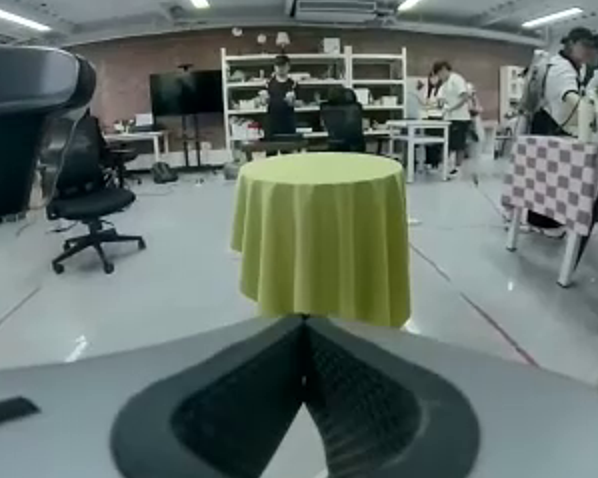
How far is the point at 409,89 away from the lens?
14.229 ft

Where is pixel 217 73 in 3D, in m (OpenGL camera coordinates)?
(-1.368, 2.642, -4.292)

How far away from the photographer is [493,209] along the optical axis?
2582 mm

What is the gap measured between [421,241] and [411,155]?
5.985 ft

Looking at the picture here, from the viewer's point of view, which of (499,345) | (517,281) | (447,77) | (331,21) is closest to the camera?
(499,345)

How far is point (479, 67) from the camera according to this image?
4.502m

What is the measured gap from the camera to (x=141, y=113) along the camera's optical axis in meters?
4.613

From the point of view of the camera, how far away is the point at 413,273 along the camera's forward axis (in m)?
1.715

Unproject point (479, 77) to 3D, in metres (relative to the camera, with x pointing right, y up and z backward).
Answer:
(3.433, 2.918, -4.568)

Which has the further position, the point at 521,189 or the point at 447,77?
the point at 447,77

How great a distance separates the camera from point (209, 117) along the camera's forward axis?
476.6 centimetres

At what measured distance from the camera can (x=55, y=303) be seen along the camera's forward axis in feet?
4.847

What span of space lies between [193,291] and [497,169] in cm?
473.7

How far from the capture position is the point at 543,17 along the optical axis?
3135 millimetres

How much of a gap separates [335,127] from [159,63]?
3661 mm

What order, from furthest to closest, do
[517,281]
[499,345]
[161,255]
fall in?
[161,255] → [517,281] → [499,345]

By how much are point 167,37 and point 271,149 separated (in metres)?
3.508

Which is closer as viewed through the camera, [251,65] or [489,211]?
[489,211]

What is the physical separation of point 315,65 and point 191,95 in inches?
84.01

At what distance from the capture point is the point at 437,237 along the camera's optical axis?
84.14 inches

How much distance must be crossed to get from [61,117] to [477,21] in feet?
21.400

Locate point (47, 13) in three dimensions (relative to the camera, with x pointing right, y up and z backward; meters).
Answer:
(-4.069, 3.279, -3.043)
